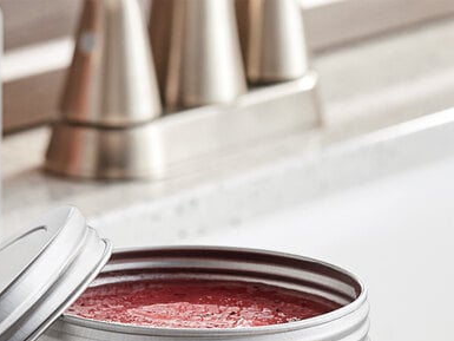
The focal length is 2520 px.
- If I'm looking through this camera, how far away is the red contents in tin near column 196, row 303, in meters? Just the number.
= 0.631
